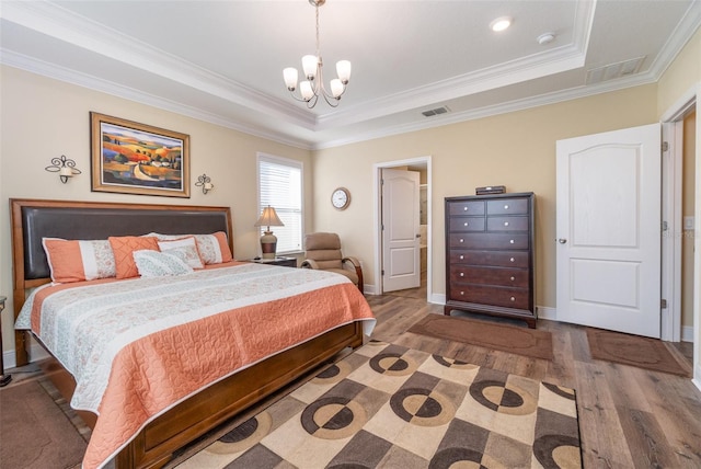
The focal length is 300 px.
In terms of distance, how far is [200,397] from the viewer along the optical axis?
1559 mm

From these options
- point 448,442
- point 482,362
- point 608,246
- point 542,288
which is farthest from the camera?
point 542,288

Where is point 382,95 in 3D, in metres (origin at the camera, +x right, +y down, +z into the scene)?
(0.42, -1.78, 3.86)

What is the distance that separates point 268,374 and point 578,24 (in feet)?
11.8

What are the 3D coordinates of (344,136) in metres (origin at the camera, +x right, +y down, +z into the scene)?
(-0.10, -1.61, 4.91)

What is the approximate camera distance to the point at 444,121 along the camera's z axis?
4.14 metres

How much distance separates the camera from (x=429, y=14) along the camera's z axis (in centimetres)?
237

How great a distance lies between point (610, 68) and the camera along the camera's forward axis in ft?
9.36

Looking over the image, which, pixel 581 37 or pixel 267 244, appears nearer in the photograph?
pixel 581 37

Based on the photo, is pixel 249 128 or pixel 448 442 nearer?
pixel 448 442

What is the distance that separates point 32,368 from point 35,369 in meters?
0.04

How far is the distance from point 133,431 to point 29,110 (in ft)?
9.80

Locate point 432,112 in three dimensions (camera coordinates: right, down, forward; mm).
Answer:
(1063, -1591, 3904)

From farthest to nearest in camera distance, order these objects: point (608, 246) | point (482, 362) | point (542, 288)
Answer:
point (542, 288) → point (608, 246) → point (482, 362)

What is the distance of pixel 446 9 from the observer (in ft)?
7.59

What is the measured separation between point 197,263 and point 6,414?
5.20 ft

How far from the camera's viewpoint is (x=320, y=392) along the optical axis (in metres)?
2.05

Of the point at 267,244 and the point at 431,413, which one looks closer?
the point at 431,413

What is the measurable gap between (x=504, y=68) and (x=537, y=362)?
2.88 metres

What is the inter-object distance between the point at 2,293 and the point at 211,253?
1625mm

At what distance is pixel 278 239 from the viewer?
489 centimetres

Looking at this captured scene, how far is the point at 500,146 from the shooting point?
3.79 m

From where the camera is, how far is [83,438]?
1.66 m
